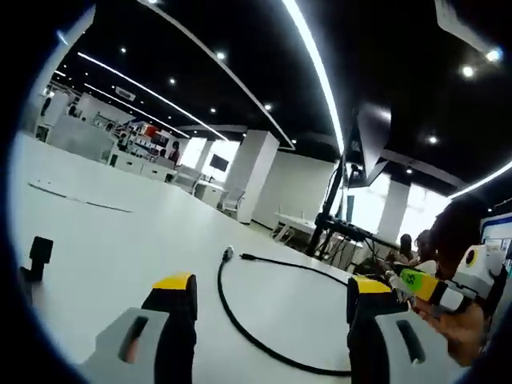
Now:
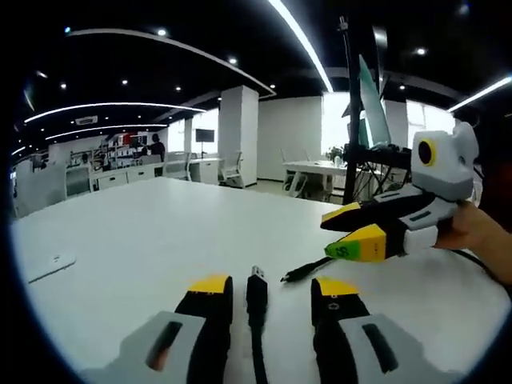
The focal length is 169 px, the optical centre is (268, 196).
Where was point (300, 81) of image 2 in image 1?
[318, 144]
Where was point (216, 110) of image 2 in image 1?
[237, 144]
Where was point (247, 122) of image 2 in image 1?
[260, 166]
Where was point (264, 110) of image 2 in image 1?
[279, 159]
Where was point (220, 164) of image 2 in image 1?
[223, 194]
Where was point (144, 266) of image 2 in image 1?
[181, 230]
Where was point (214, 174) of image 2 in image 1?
[215, 201]
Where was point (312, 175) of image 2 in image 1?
[299, 232]
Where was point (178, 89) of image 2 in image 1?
[212, 110]
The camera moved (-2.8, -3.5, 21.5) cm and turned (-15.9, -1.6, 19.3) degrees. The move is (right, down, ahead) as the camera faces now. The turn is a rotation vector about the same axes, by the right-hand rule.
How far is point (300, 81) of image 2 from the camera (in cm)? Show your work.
Same point in image 1: (318, 144)
Lens distortion: too large to triangulate
Depth by eye ≈ 359.5 cm
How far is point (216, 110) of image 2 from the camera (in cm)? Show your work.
Same point in image 1: (237, 144)
Lens distortion: too large to triangulate
Depth by eye ≈ 539.8 cm
